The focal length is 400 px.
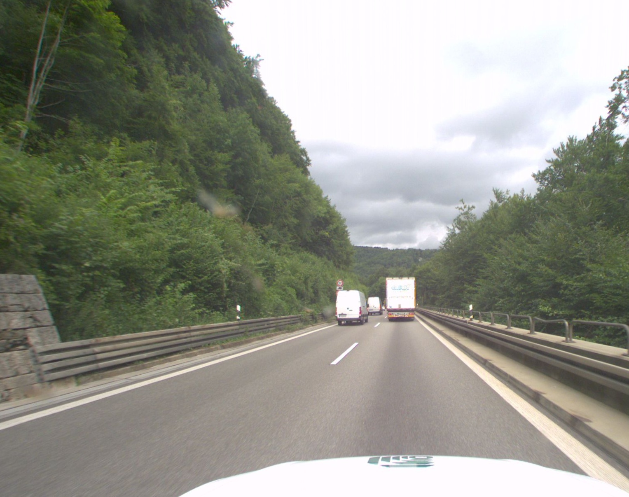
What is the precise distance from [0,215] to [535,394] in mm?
9970

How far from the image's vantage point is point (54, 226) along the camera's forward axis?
10.5 meters

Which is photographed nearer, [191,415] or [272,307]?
[191,415]

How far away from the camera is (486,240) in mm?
52655

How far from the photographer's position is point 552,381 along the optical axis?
614 centimetres

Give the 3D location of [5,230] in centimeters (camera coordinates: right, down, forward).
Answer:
(-575, -25, 916)

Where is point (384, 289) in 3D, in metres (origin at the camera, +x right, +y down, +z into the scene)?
(6.22, 3.48, 33.89)

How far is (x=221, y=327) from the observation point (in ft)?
51.2

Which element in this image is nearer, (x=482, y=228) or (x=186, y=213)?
(x=186, y=213)

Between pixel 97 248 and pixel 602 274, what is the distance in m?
16.0

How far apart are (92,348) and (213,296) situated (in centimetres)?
909

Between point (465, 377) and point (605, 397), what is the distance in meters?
3.23

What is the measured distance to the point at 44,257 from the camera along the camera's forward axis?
1081cm

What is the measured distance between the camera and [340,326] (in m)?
28.9

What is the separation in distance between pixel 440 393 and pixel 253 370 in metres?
5.01

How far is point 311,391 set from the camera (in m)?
7.14

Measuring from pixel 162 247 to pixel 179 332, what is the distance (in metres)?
4.59

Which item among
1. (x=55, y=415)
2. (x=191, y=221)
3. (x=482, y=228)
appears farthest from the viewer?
(x=482, y=228)

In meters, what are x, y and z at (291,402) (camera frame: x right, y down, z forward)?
(-0.34, 2.45, 6.37)

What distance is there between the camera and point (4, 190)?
8.77 m

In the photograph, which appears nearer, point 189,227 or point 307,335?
point 189,227

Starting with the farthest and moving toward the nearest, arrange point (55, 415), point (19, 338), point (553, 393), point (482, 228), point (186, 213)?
point (482, 228) → point (186, 213) → point (19, 338) → point (55, 415) → point (553, 393)

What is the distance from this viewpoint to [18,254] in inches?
373
